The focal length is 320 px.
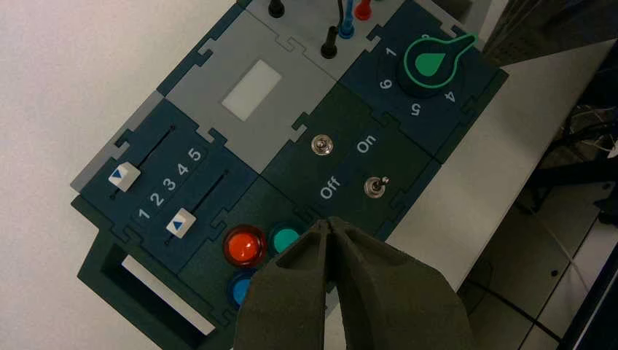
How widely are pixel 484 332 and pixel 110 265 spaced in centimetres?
49.5

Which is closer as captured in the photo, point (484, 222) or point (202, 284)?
point (202, 284)

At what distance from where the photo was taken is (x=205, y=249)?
9.63 inches

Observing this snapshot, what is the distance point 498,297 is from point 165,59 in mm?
561

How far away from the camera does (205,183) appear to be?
0.249 meters

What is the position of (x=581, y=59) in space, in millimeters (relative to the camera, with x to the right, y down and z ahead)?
(318, -136, 364)

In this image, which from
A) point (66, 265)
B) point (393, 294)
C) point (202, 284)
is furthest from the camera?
point (66, 265)

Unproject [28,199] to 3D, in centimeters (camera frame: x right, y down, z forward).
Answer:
(-29.2, 2.4, 32.7)

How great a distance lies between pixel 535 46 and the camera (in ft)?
0.574

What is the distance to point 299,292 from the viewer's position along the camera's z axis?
7.6cm

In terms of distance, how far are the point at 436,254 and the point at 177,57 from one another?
1.165 feet

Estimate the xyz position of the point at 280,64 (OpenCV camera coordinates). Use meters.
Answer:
(-0.023, -0.093, 0.261)

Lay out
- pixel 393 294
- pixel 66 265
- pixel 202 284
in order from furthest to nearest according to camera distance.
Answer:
pixel 66 265, pixel 202 284, pixel 393 294

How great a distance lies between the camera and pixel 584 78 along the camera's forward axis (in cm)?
36.2

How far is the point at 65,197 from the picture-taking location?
12.99 inches

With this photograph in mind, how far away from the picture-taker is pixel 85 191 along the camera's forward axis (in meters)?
0.245

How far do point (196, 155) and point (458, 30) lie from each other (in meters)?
0.244

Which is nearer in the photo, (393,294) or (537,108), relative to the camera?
(393,294)

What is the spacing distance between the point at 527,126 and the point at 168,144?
14.74 inches

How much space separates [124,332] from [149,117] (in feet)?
0.748

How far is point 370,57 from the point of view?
26.4cm

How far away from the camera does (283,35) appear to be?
0.865ft

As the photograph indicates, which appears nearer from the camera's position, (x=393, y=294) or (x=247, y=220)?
(x=393, y=294)
